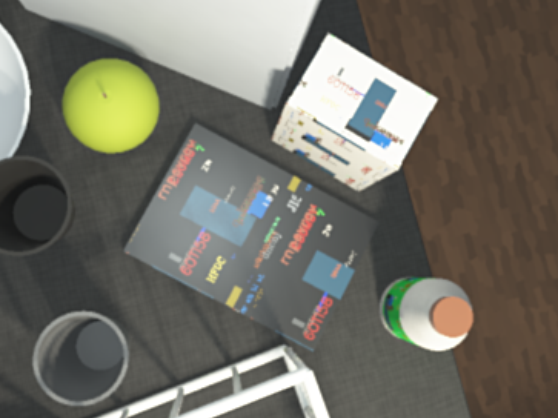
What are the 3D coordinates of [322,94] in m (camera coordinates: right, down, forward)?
(0.031, -0.081, 0.573)

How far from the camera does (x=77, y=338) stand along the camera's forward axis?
27.80 inches

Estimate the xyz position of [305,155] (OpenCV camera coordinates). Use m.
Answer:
(0.023, -0.047, 0.718)

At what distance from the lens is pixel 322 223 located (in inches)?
28.43

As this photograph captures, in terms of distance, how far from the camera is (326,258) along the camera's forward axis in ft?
2.363

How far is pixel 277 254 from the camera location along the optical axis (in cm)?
71.7

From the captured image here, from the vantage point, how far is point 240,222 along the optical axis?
71.7 centimetres

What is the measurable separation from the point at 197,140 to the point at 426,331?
0.260 m

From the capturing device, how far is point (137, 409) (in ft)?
2.297

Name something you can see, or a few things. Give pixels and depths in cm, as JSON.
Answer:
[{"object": "bottle", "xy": [426, 312], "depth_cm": 61.4}, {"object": "cup", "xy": [82, 358], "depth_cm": 70.5}]

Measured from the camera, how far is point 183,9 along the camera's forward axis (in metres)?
0.541

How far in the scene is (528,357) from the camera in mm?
1472
